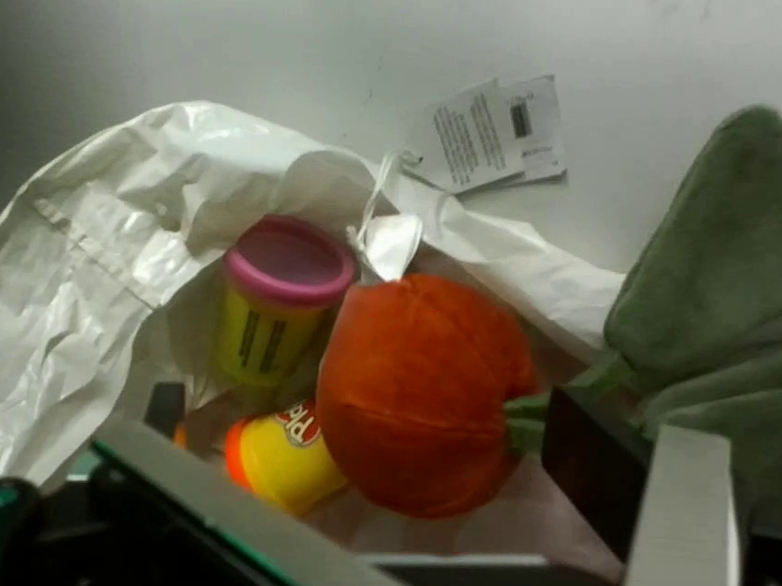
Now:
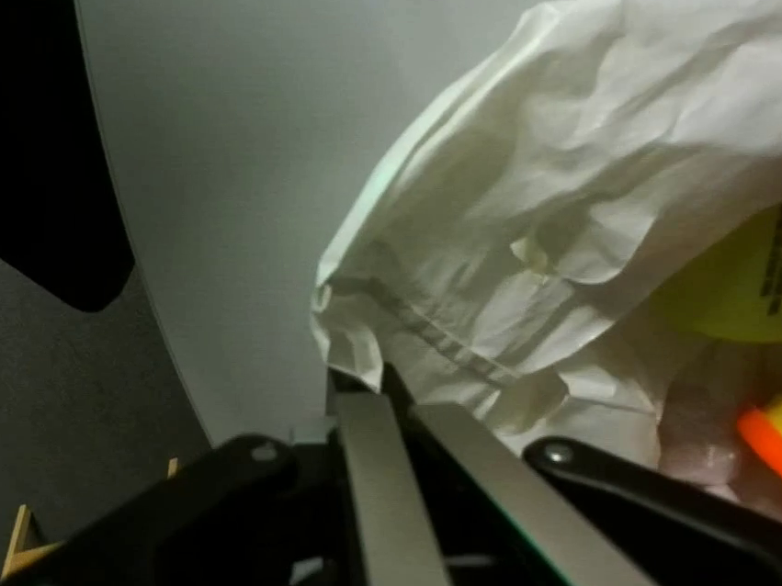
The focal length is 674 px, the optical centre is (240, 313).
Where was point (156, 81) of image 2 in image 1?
[19, 80]
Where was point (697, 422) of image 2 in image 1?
[227, 417]
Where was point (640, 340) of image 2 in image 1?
[196, 356]
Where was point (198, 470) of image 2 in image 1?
on the gripper
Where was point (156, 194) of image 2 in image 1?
out of view
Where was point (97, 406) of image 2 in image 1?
out of view
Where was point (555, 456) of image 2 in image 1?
on the gripper
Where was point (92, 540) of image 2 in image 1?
on the gripper
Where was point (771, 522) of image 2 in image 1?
on the gripper
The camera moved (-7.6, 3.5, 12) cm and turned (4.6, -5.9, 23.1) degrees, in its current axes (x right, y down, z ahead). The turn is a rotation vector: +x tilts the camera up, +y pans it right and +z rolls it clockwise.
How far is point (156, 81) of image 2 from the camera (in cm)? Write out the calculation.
In image 1: (19, 80)
Lens distortion: small
Without the rotation = (19, 80) rotated by (-4.6, 5.9, -23.1) degrees = (37, 230)
Parallax in y = 230 - 81 = 149 px
Pixels from centre = 230 - 313 = -83 px
Depth = (focal length · move down - pixels from centre · move ahead) / parallax = (674 · 3.5 - (-83) · 12) / 149 = (2359 - (-996)) / 149 = 3355 / 149 = 22.5 cm
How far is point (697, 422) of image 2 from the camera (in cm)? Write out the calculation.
In image 1: (227, 417)
Lens distortion: small
Without the rotation = (227, 417) rotated by (-4.6, 5.9, -23.1) degrees = (349, 455)
Parallax in x = 349 - 697 = -348 px
Pixels from centre = 349 - 240 = 109 px
Depth = (focal length · move right - pixels from centre · move ahead) / parallax = (674 · (-7.6) - 109 · 12) / (-348) = (-5122.4 - 1308) / (-348) = -6430.4 / (-348) = 18.5 cm
